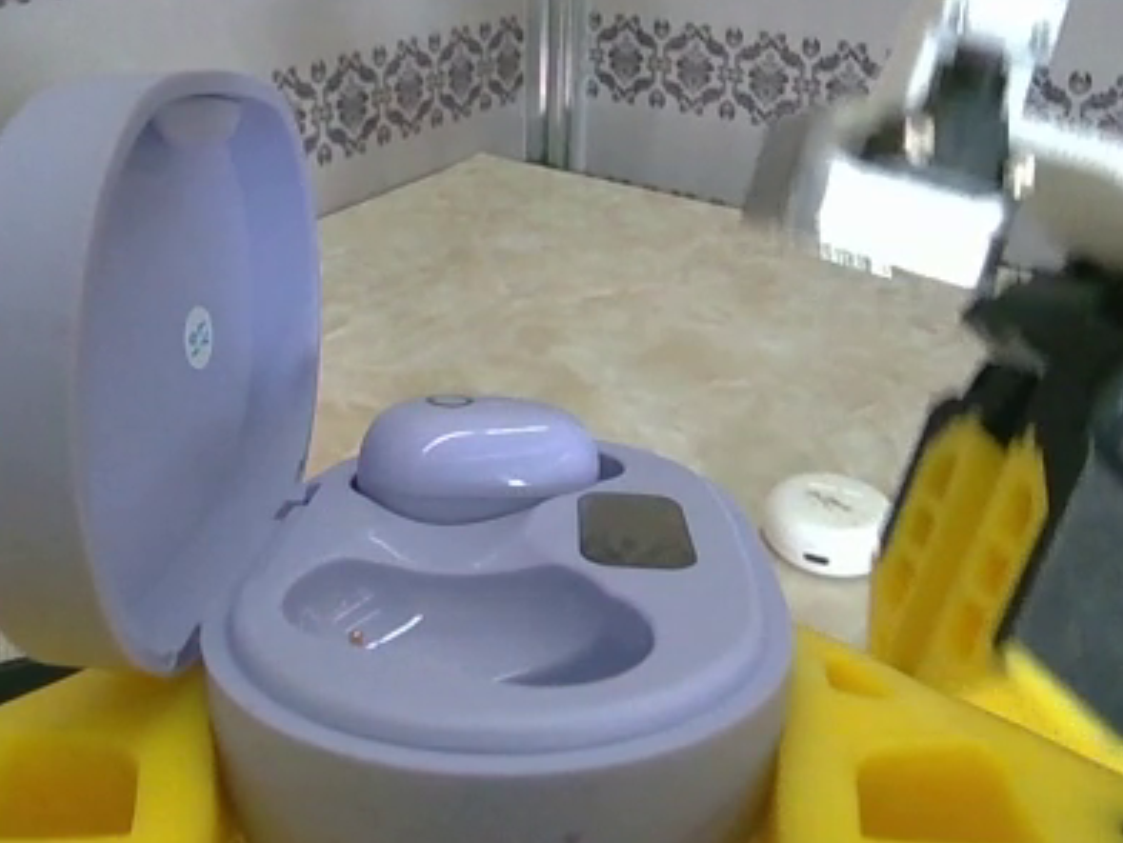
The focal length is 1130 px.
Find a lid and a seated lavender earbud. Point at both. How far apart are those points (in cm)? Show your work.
Lid: pixel (135, 292), depth ~ 8.3 cm
Seated lavender earbud: pixel (444, 461), depth ~ 9.2 cm
Offset in the image plane ~ 2.6 cm
Depth offset = 9.2 - 8.3 = 0.9 cm
Total distance = sqrt(offset in the image plane**2 + depth offset**2) = sqrt(2.6**2 + 0.9**2) = 2.8 cm
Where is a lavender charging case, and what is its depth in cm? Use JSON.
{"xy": [490, 650], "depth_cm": 7.5}
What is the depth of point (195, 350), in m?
0.093
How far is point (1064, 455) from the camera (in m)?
0.188
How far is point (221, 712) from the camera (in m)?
0.067
